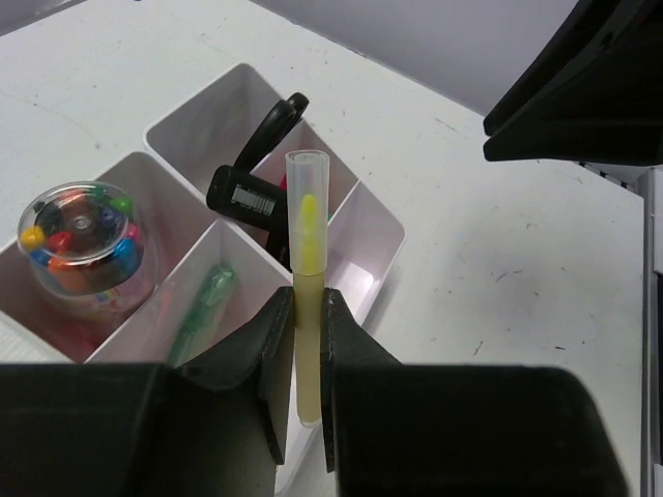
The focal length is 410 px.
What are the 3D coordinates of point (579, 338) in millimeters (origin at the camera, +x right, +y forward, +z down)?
(229, 360, 77)

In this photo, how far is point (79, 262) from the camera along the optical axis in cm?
14.5

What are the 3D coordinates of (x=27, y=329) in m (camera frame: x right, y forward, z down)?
(-0.119, 0.161, 0.031)

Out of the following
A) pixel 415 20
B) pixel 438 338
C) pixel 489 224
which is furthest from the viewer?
pixel 415 20

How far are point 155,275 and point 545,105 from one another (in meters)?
0.195

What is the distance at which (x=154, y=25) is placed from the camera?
47.7 centimetres

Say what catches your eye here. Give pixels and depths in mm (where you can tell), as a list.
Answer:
- white bins [385,227]: 300 mm
- black marker [246,193]: 211 mm
- clear cap [308,238]
- mint-green marker [204,309]: 240 mm

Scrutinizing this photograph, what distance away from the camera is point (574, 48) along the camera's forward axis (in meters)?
0.192

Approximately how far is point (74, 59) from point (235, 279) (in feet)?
1.128

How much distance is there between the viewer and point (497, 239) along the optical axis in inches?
15.89

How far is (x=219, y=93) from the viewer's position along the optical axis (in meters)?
0.246

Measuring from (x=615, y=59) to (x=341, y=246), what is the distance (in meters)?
0.219

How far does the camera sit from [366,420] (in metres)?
0.031

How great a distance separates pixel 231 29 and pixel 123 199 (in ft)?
1.409

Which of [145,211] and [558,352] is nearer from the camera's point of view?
[145,211]

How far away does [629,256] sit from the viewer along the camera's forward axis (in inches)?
16.98

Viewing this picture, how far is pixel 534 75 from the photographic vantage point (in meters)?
0.208

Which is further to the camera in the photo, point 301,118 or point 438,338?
point 438,338
